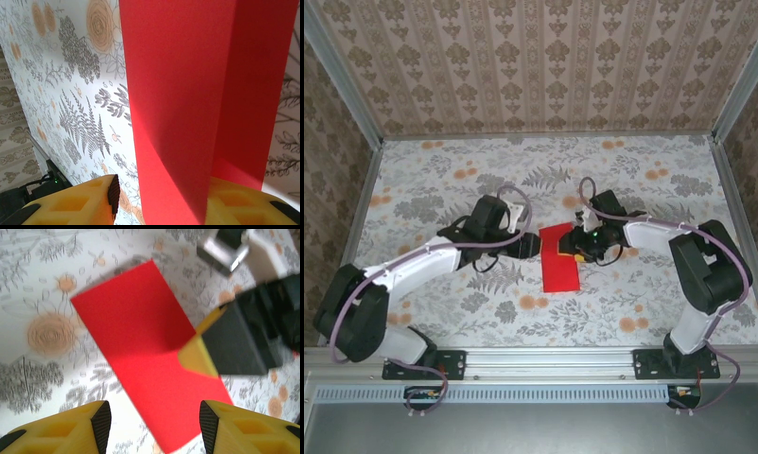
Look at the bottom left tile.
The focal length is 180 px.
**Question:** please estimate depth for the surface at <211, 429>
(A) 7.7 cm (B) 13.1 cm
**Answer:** (A)

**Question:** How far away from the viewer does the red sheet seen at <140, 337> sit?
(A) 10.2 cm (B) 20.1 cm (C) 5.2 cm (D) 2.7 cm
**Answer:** (B)

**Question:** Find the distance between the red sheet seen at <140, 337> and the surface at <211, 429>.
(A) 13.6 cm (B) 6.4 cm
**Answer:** (A)

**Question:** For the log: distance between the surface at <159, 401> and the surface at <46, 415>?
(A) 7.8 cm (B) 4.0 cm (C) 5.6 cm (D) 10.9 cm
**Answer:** (D)

